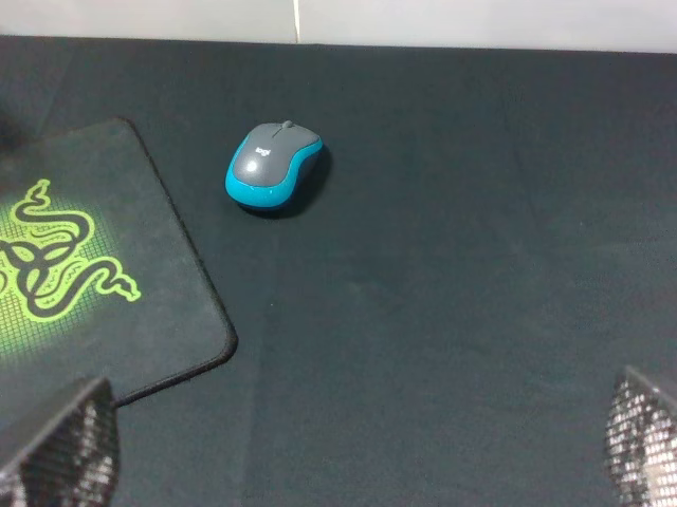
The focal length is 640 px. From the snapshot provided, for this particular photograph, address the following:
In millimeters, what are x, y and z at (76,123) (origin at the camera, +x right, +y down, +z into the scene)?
(-236, -122, 585)

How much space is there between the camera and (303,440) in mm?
382

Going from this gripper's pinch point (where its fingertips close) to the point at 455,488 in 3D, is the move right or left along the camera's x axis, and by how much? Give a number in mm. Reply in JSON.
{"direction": "right", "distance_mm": 62}

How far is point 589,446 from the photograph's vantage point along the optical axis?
375 millimetres

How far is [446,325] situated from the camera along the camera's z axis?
17.02 inches

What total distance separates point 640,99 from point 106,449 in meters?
0.598

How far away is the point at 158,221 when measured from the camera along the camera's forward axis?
0.500m

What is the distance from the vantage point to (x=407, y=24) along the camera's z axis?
63.2 cm

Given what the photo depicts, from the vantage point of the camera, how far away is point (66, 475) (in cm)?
10.4

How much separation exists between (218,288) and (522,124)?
1.012 ft

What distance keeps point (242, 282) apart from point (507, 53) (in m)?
0.375

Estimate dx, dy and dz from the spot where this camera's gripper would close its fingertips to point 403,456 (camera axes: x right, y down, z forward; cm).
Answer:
(3.5, 8.6, 25.5)

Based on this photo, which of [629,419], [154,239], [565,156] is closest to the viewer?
[629,419]

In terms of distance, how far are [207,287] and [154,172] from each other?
0.136 m

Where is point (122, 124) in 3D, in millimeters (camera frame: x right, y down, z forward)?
(-193, -120, 580)

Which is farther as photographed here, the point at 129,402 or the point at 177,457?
the point at 129,402

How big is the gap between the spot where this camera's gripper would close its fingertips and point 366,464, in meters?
0.268

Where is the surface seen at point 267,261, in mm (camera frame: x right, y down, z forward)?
(-52, 3, 474)

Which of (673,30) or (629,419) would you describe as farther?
(673,30)

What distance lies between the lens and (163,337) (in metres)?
0.431

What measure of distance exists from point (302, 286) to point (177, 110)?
242 mm

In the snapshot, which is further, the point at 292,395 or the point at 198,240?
the point at 198,240

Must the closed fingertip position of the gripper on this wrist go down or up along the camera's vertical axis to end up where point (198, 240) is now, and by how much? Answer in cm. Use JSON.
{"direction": "up", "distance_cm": 4.3}

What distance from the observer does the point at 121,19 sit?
25.84 inches

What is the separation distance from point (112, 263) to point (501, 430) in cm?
29.6

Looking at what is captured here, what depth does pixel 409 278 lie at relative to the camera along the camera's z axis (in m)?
0.460

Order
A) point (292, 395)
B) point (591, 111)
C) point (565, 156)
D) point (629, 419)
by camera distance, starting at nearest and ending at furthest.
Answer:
point (629, 419) → point (292, 395) → point (565, 156) → point (591, 111)
